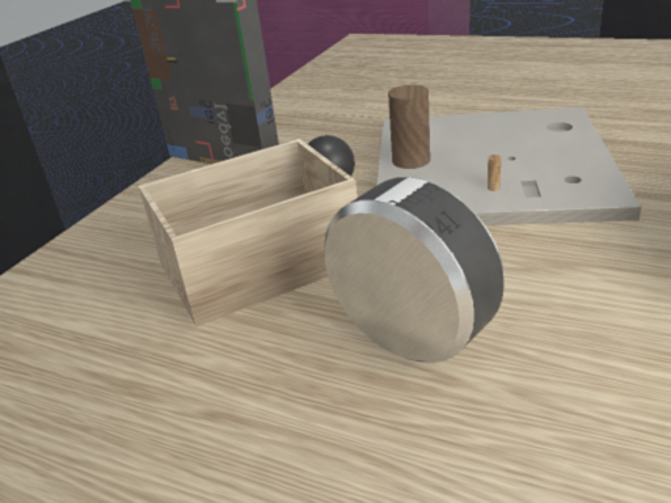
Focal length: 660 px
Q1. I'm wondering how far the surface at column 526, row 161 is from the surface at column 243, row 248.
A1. 22.6 cm

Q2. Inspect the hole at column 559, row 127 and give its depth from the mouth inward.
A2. 0.6 cm

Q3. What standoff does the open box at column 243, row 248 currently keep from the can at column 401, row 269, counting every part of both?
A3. 3.1 cm

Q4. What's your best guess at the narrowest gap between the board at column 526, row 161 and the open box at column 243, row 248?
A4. 2.5 cm

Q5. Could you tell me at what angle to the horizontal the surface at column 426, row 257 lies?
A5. 89 degrees

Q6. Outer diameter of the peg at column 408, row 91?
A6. 2.8 cm

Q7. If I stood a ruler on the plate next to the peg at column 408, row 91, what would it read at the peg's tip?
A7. 5.3 cm

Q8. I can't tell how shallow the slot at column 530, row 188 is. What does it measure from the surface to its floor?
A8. 0.4 cm

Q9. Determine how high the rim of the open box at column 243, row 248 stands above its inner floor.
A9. 5.3 cm

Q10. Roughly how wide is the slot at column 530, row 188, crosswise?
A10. 1.0 cm

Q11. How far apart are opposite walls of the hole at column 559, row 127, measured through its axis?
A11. 2.0 cm

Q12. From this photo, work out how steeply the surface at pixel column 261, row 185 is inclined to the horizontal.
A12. 90 degrees

